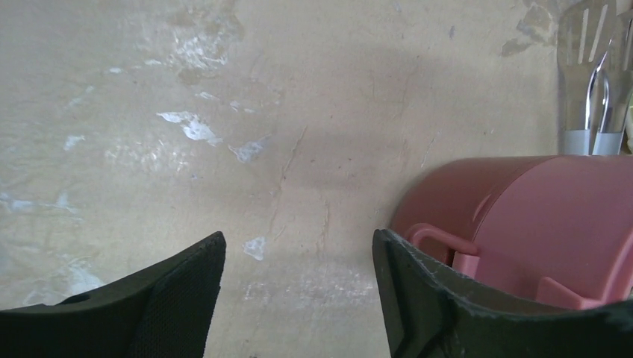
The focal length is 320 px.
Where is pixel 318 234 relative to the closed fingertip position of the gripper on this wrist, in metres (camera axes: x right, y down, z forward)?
(0.006, 0.016, 0.096)

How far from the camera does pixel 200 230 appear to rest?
0.221 m

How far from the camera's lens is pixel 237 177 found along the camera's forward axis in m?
0.225

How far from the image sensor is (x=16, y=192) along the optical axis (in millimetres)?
191

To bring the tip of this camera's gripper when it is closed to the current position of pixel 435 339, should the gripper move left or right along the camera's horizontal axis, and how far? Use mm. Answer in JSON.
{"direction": "right", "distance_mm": 36}

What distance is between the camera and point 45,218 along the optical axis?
0.642 ft

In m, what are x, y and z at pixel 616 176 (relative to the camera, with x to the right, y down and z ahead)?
(0.114, -0.002, 0.122)

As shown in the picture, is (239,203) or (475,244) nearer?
(475,244)

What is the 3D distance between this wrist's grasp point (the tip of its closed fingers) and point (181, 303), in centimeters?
6.4

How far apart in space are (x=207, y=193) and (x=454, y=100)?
0.693 feet

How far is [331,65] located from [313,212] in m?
0.111

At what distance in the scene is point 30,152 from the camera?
19.1 centimetres

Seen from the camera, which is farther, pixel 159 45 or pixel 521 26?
pixel 521 26

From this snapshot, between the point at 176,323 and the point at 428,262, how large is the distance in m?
0.078

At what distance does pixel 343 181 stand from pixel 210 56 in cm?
12.9

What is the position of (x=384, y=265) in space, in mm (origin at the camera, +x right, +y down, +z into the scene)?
(25, 34, 130)

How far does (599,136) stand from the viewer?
303mm

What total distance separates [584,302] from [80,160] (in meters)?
0.261

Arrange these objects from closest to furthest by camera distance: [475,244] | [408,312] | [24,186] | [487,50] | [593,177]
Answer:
[408,312], [593,177], [475,244], [24,186], [487,50]

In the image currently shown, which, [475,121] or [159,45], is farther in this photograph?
[475,121]

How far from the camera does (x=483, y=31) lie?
0.891 feet

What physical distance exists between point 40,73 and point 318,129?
175mm

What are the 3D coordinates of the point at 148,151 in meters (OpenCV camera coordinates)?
(-0.113, -0.020, 0.209)

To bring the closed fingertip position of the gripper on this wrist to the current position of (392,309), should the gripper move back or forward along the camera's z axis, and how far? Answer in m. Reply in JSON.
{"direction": "back", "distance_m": 0.032}

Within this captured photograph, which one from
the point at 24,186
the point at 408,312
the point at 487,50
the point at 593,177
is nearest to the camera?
the point at 408,312

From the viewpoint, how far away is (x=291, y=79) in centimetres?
23.1

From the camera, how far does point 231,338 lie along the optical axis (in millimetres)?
232
